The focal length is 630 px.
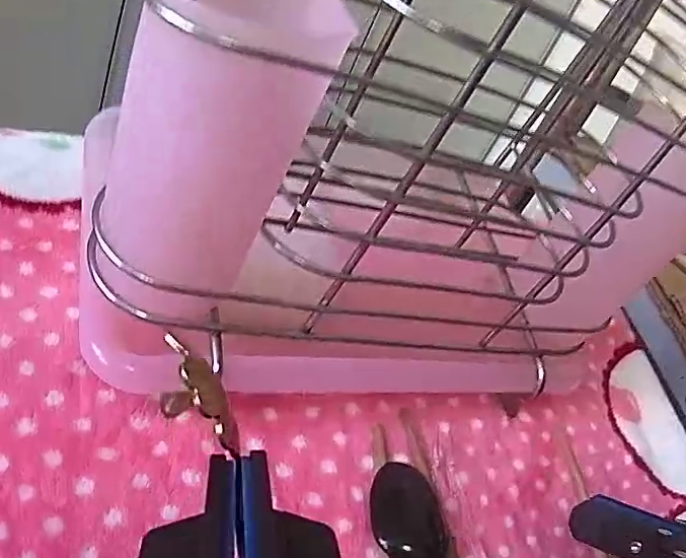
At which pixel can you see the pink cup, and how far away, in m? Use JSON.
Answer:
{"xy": [224, 115], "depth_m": 0.165}

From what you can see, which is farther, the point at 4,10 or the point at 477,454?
the point at 4,10

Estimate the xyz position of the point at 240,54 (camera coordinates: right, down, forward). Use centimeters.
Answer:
(-2.4, -5.7, 14.9)

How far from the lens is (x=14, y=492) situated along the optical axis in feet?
0.639

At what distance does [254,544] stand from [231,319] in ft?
0.530

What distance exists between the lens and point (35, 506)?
0.195 m

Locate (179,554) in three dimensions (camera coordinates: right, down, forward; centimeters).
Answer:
(-2.4, 4.2, 8.7)

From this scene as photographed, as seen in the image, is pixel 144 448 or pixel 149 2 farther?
pixel 144 448

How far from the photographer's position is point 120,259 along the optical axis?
209mm

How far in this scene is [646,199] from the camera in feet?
0.841

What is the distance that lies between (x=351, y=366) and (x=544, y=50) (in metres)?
1.056

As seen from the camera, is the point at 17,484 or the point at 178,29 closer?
the point at 178,29

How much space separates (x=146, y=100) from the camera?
167 mm

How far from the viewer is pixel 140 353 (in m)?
0.226

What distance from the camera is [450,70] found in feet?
3.599

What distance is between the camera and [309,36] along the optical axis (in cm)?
15.4

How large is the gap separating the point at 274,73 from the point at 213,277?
9.1 cm

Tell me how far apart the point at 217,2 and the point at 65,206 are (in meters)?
0.177
